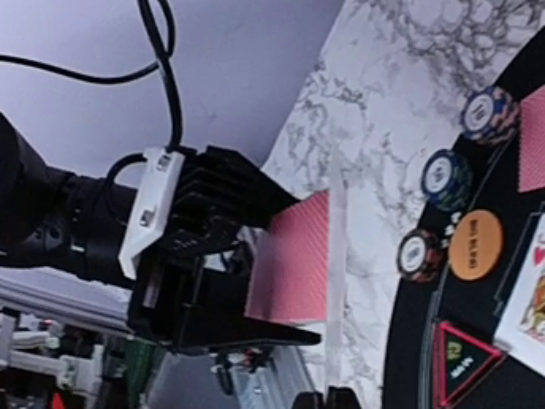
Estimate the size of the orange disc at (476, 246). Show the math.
Actual span ~ 4.9 cm
Opposite edges: (465, 280), (488, 211)
Apparent span = sqrt((488 - 465)**2 + (280 - 211)**2) = 73 px
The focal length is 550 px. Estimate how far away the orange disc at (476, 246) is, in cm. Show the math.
Distance = focal length * actual span / apparent span = 550 * 4.9 / 73 = 36.9 cm
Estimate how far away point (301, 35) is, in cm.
77.1
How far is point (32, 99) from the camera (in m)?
0.701
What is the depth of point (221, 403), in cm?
63.5
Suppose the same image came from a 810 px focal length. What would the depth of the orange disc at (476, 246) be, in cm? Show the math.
Distance = focal length * actual span / apparent span = 810 * 4.9 / 73 = 54.4 cm
